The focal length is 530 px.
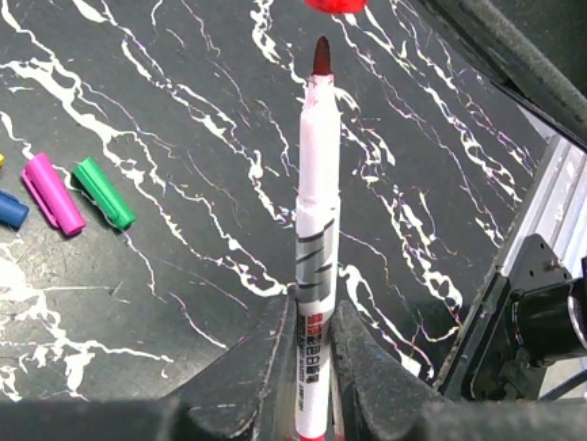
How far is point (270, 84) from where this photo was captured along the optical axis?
0.388 meters

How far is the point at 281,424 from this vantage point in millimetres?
97

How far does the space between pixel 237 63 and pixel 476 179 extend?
9.70 inches

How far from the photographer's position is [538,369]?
0.433 m

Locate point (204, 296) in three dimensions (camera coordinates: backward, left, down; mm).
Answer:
(-304, 50, 43)

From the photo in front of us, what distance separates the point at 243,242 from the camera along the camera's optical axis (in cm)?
33.0

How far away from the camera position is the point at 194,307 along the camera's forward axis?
29.9cm

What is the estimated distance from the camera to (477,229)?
0.464 metres

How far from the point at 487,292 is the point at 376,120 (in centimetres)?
17.2

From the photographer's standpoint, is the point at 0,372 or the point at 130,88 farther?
the point at 130,88

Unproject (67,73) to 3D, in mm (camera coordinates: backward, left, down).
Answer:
(-307, 126, -82)

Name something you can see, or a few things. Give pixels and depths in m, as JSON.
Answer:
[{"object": "green cap", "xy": [100, 193], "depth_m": 0.282}, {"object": "purple cap", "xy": [52, 193], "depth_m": 0.269}]

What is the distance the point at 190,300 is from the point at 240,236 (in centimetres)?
5.3

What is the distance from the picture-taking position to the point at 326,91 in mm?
102

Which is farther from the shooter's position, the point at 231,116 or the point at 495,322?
the point at 495,322

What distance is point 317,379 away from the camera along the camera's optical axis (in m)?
0.146

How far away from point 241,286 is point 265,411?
244mm

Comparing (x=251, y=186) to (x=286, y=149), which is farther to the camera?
(x=286, y=149)
